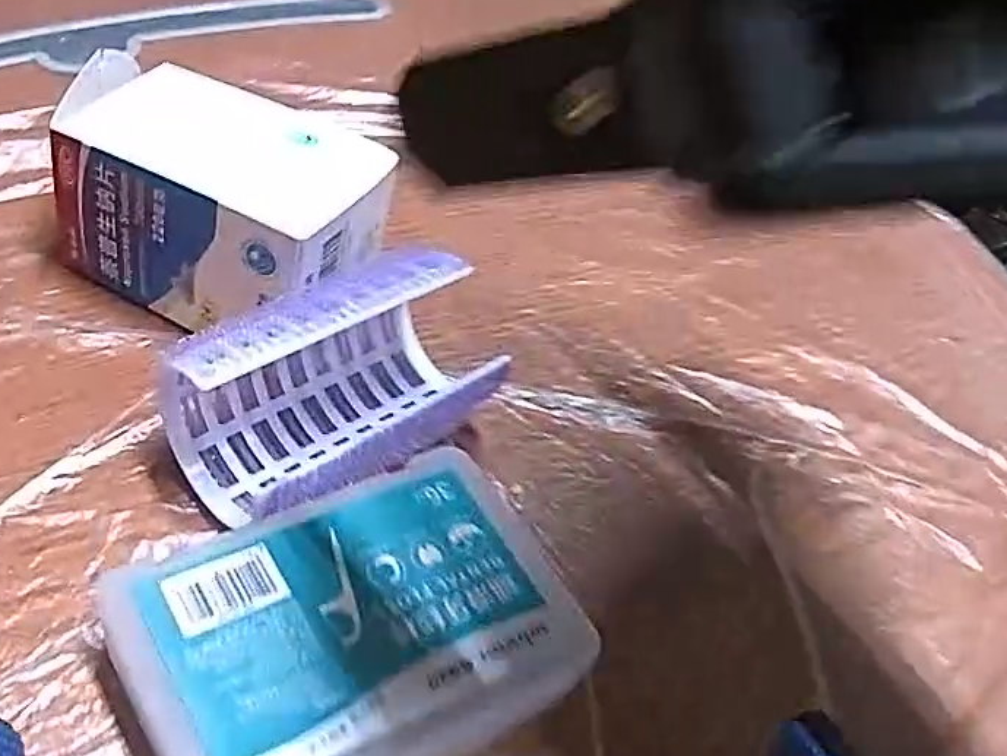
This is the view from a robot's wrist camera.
To move the white medicine box @ (225,187) to the centre of the picture, should it be slid right or left?
=> right
Which side of the white medicine box @ (225,187) would you tap to send it away from the middle of the picture, right or left?
=> right
